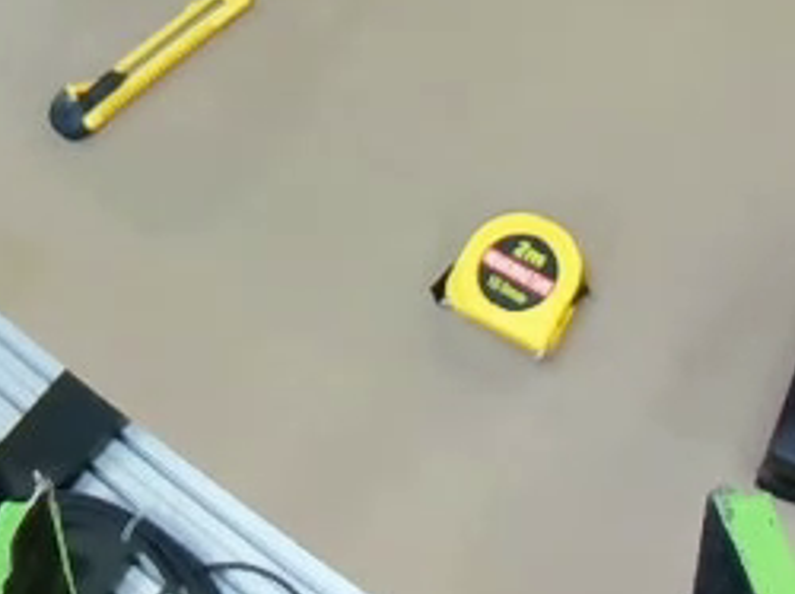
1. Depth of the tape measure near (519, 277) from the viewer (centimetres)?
Around 53.4 centimeters.
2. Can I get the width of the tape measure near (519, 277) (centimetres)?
The tape measure near (519, 277): about 5.8 centimeters.
